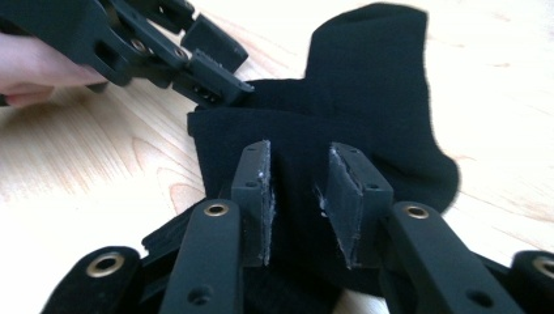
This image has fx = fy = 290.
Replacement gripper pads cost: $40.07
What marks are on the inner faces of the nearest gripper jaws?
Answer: They have pale, whitish scuffs along their edges.
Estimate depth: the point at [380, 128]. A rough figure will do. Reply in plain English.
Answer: Roughly 17 cm from the viewpoint.
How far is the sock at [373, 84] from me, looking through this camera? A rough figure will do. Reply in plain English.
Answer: Somewhere near 19 cm.
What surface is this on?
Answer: A light wood-grain surface
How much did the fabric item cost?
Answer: Can't tell from the photo
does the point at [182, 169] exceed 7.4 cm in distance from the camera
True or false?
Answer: true
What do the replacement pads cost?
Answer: $40.07
